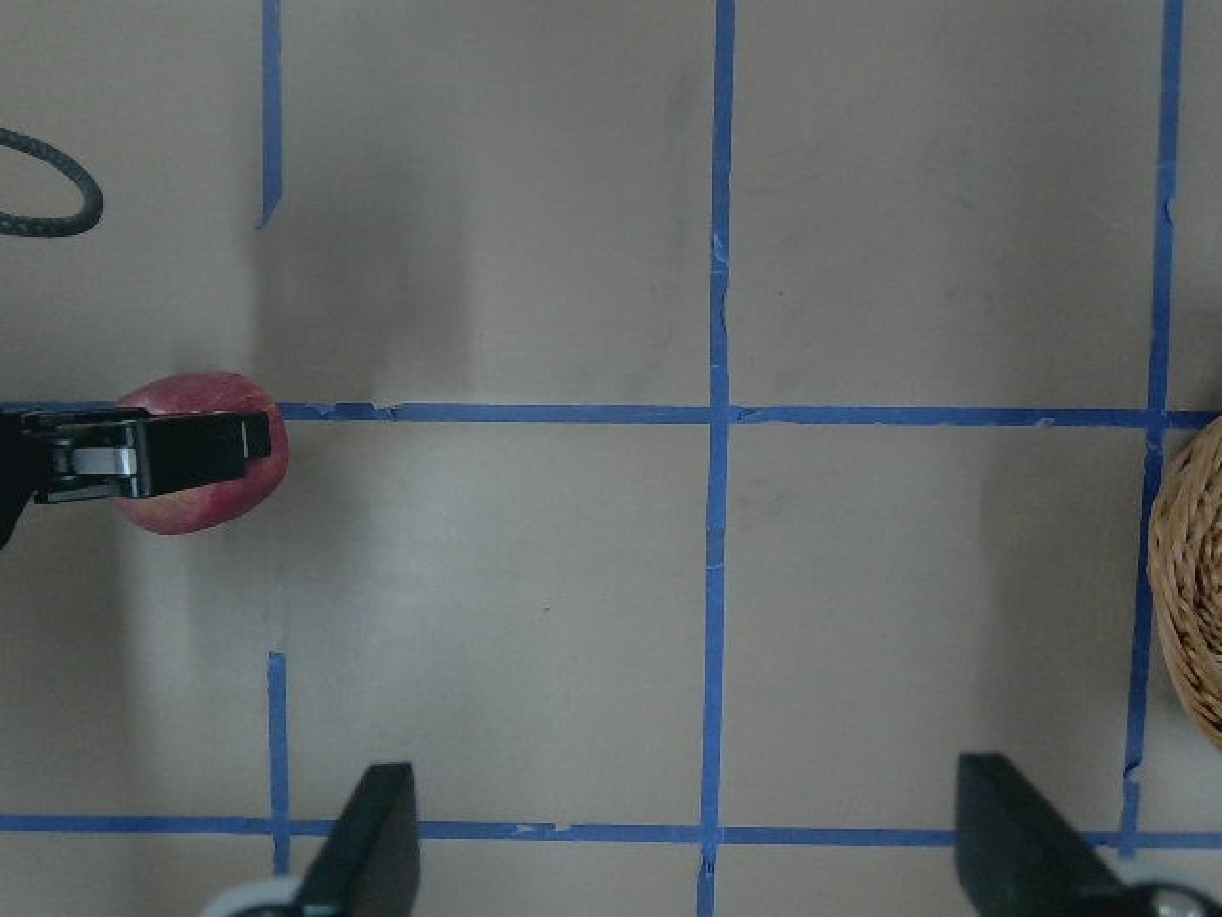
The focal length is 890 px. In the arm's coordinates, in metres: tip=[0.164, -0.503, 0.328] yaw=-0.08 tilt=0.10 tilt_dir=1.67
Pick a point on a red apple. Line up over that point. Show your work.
Red apple: at (201, 507)
Where the gripper would land: (650, 554)
Gap right in the picture: about -0.201 m
Gap up in the picture: about 0.037 m
Picture right, in the arm's axes = (cos(yaw), sin(yaw)) = (cos(-0.08), sin(-0.08)) = (0.997, -0.080)
Picture up, in the arm's axes = (-sin(yaw), cos(yaw)) = (0.080, 0.997)
Move = gap right * picture right + gap up * picture up = -0.201 * (0.997, -0.080) + 0.037 * (0.080, 0.997) = (-0.197, 0.053) m
New position = tip + move = (0.164, -0.503) + (-0.197, 0.053) = (-0.033, -0.450) m
Length of the move = sqrt((-0.197)^2 + 0.053^2) = 0.204 m
Already lined up (within 0.02 m)? 0.204 >= 0.02, so no
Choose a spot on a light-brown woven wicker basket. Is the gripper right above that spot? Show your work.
Light-brown woven wicker basket: at (1186, 520)
Where the gripper would land: (650, 554)
Gap right in the picture: about 0.249 m
Gap up in the picture: about 0.021 m
Picture right, in the arm's axes = (cos(yaw), sin(yaw)) = (cos(-0.08), sin(-0.08)) = (0.997, -0.080)
Picture up, in the arm's axes = (-sin(yaw), cos(yaw)) = (0.080, 0.997)
Move = gap right * picture right + gap up * picture up = 0.249 * (0.997, -0.080) + 0.021 * (0.080, 0.997) = (0.250, 0.001) m
New position = tip + move = (0.164, -0.503) + (0.250, 0.001) = (0.414, -0.502) m
Length of the move = sqrt(0.250^2 + 0.001^2) = 0.250 m
Lined up (within 0.02 m)? 0.250 >= 0.02, so no
